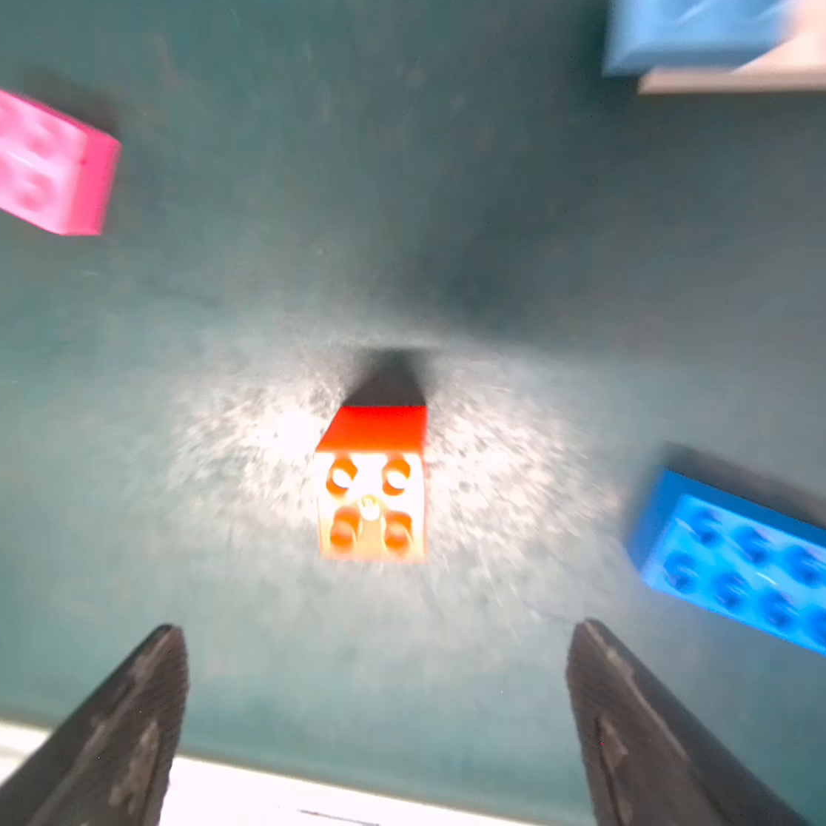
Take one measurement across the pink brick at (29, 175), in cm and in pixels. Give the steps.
Actual size ≈ 3.5 cm
Edge pixels: (12, 214), (58, 112)
Size in the image = √((58 − 12)² + (214 − 112)²) = 112 px
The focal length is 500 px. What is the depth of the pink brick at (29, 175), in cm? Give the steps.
Depth = focal length × actual size / size in the image = 500 × 3.5 / 112 = 15.6 cm
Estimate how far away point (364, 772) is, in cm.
22.7
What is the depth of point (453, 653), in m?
0.206
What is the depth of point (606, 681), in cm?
8.9
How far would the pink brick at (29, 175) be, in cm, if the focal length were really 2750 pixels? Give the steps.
Depth = focal length × actual size / size in the image = 2750 × 3.5 / 112 = 85.9 cm
